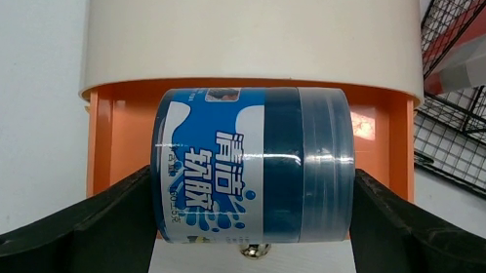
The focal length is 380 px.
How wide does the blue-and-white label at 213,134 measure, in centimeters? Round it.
About 3 cm.
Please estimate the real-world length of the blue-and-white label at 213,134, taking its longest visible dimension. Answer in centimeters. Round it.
Estimated 5 cm.
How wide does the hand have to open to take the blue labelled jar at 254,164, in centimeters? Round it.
I'd say 7 cm.
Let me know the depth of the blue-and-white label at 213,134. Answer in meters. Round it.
I'd estimate 0.13 m.
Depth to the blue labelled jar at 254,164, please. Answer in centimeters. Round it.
The blue labelled jar at 254,164 sits about 12 cm away.
